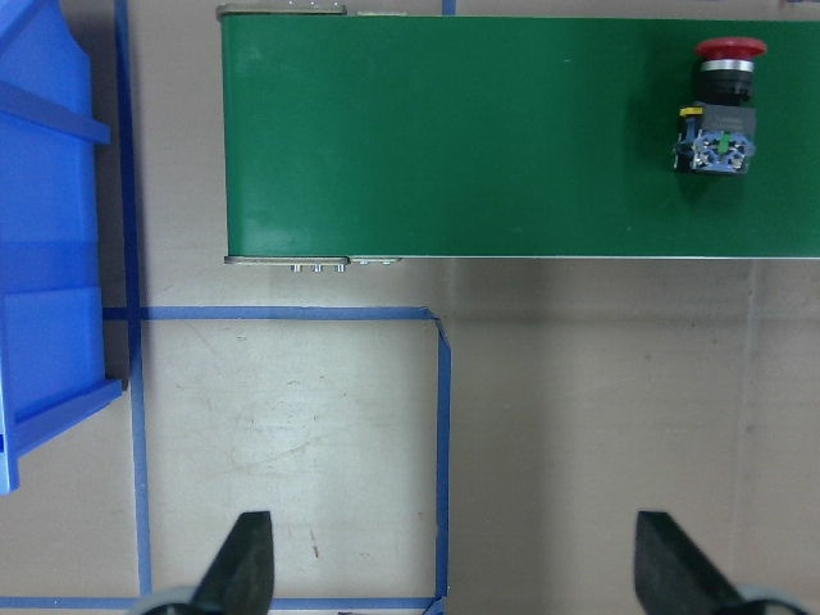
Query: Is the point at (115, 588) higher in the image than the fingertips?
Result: no
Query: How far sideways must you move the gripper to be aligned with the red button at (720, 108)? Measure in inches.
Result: right by 6.9 inches
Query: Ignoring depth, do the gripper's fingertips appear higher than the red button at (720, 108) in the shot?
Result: no
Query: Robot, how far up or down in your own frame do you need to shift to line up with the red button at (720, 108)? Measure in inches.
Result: up by 6.2 inches
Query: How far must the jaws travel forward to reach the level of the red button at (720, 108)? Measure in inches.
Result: 8.9 inches
